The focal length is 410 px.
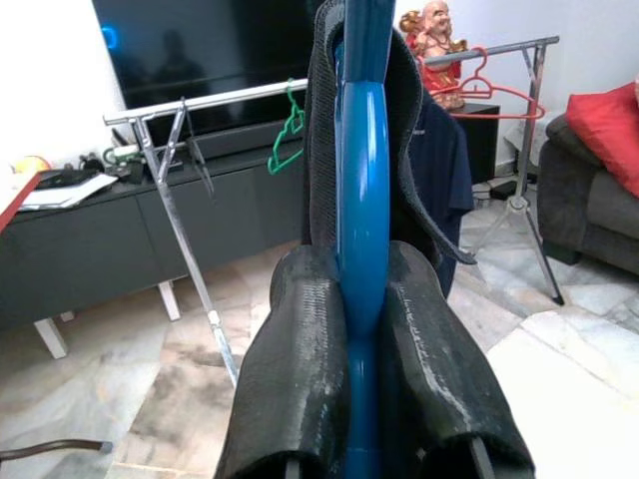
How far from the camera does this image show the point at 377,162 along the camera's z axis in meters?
0.08

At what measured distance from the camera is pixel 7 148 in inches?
52.63

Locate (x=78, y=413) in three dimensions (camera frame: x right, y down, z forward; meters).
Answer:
(-0.694, 0.498, 1.126)

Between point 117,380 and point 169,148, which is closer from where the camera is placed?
point 169,148

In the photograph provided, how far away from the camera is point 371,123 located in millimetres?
78

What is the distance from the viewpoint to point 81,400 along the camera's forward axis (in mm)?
1171

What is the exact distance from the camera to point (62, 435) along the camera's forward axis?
1.07m

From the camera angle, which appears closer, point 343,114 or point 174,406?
point 343,114

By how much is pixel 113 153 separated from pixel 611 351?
5.654 feet

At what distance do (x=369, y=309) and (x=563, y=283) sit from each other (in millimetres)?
1605

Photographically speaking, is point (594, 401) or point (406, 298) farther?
point (594, 401)

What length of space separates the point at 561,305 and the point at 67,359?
1.67 m

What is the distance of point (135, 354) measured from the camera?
4.351 ft

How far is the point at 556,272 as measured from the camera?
148.8cm

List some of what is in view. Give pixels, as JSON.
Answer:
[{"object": "dark sofa", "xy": [600, 201]}, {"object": "red cushion", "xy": [608, 125]}]

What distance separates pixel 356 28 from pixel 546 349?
1.31m

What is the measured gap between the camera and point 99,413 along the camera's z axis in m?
1.12

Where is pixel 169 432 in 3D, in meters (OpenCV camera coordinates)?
(-0.403, 0.509, 1.040)
